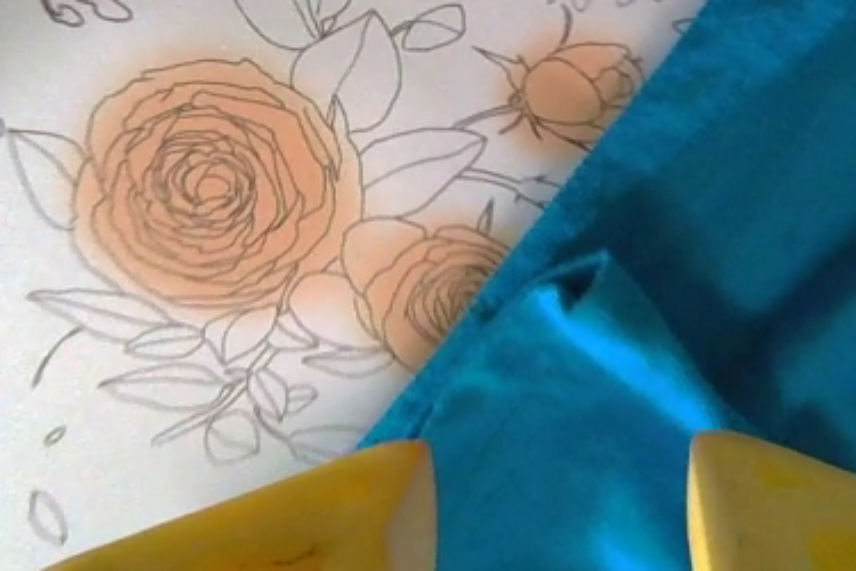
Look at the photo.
Q: how far ahead along the gripper direction is the t-shirt at (576, 362)
[centimetres] Answer in JSON.
A: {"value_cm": 4.4}
Q: How far apart sideways are the gripper tips and the t-shirt at (576, 362), and in what direction? [centimetres] Answer in JSON. Positive means right.
A: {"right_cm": 0.3}
